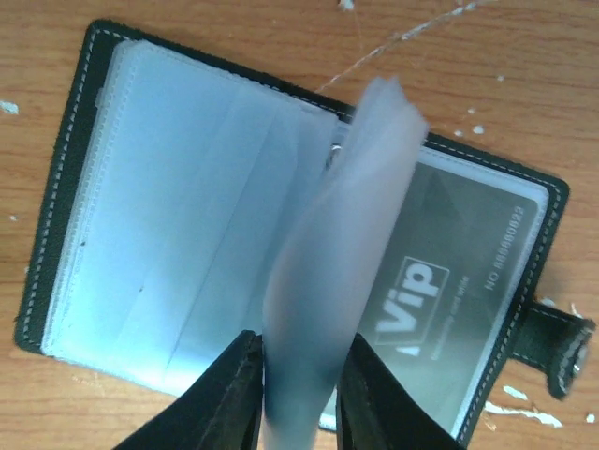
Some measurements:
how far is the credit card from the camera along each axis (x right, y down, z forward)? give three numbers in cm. 5.3, -0.2, 11.2
